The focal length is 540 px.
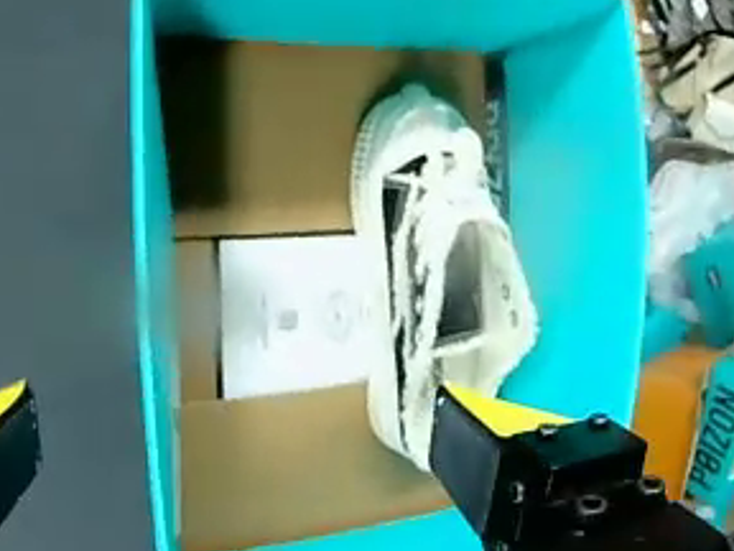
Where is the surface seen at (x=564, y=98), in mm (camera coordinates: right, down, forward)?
(143, -116, 345)

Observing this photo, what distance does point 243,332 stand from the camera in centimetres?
36.7

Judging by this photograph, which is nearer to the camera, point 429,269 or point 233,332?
point 429,269

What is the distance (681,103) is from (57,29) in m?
1.563

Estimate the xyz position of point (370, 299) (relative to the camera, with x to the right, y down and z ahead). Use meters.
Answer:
(0.003, 0.018, 0.394)

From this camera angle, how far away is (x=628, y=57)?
0.290 m

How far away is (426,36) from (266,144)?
140 mm

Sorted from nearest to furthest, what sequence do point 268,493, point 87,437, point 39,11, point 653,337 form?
point 39,11 < point 87,437 < point 268,493 < point 653,337

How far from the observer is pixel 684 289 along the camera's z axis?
1.364 metres

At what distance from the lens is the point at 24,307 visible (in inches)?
12.06

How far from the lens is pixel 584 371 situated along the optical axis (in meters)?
0.346

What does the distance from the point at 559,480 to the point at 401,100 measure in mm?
314

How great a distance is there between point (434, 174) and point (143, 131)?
0.635 ft

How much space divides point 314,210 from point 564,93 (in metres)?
0.197

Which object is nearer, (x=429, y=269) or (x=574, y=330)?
(x=429, y=269)

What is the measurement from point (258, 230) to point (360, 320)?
0.335ft

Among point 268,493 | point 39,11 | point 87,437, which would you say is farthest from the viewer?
point 268,493

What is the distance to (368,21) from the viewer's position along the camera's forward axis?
0.320 meters

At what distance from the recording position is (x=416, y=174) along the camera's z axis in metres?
0.337

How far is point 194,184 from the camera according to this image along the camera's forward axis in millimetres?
342

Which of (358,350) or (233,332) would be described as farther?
(358,350)

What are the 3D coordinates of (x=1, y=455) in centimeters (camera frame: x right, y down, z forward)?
(-6.8, 3.8, 8.3)

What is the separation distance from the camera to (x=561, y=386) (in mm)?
366
